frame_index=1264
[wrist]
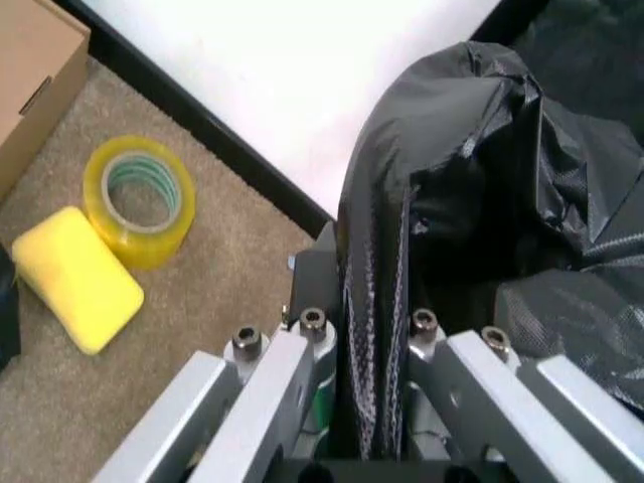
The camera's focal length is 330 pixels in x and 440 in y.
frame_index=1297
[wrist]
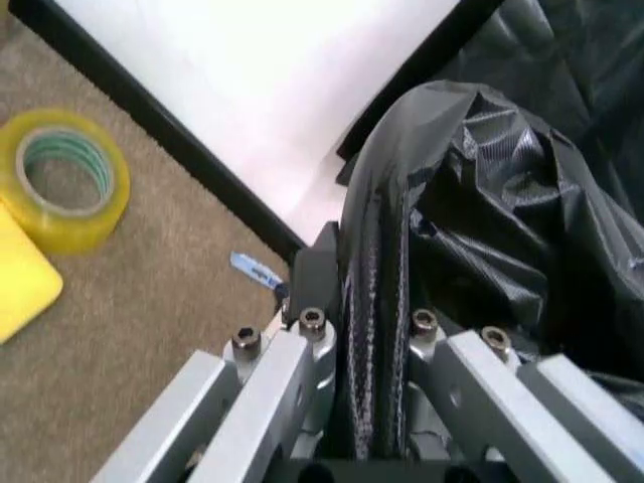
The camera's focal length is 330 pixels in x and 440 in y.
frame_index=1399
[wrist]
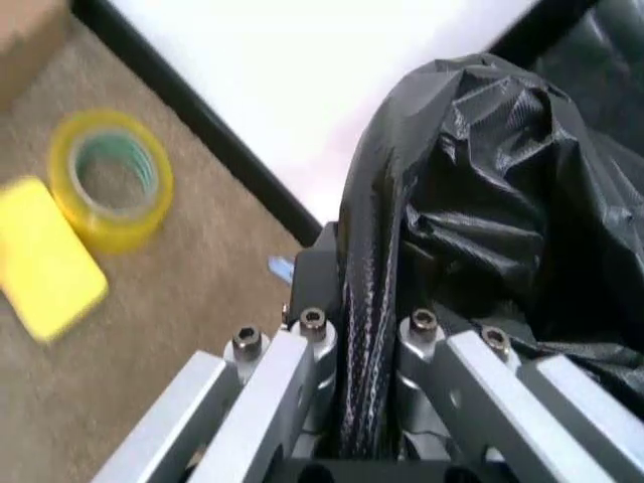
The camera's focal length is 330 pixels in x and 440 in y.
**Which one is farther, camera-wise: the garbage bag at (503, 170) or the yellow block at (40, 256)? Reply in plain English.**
Looks like the yellow block.

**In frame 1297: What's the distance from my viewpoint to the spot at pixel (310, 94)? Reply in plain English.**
Approximately 41.2cm.

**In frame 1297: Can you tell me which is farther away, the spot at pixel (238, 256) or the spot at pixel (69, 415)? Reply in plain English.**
The spot at pixel (238, 256), I'd say.

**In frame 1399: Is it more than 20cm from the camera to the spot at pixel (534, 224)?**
No.

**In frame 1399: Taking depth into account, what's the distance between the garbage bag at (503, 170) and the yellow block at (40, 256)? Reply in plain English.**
I get 38.8cm.

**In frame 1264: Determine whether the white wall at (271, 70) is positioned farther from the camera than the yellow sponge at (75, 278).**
Yes.

